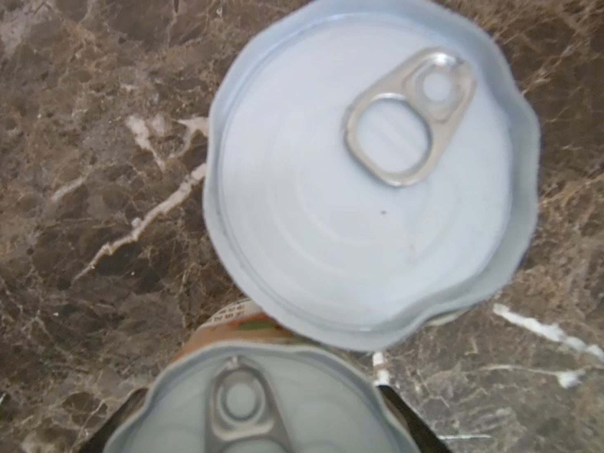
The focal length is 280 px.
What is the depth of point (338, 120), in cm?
6.3
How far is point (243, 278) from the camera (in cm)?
6.2
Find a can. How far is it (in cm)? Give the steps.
Position in the image: (372, 201)
Opposite edges: (207, 170), (536, 179)
Span in pixels = sqrt((536 - 207)^2 + (179 - 170)^2) = 329 px
Real span: about 7.3 cm
Distance = focal length * real span / span in pixels = 280 * 7.3 / 329 = 6.2 cm
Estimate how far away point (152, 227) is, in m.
0.125
